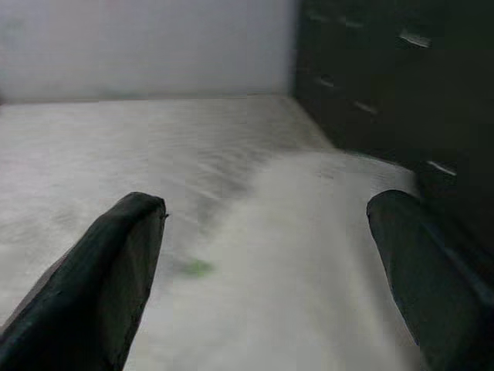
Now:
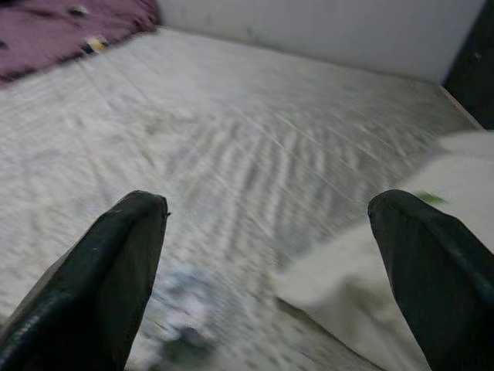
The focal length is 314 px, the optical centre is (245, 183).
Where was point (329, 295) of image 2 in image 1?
out of view
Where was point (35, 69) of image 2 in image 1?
out of view
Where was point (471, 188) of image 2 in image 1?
[236, 249]
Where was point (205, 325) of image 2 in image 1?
out of view
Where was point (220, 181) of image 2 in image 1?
hidden
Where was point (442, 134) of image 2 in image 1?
[286, 148]
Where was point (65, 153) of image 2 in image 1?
out of view
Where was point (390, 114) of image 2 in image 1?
[239, 142]
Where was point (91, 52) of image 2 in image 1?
out of view
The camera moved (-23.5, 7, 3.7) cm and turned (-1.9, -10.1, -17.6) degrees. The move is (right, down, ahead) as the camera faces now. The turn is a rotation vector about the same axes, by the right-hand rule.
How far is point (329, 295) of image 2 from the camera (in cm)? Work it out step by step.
In image 1: out of view, so can't triangulate
Depth ≈ 32.4 cm
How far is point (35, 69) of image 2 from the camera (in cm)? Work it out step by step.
In image 1: out of view, so can't triangulate
Depth ≈ 81.3 cm
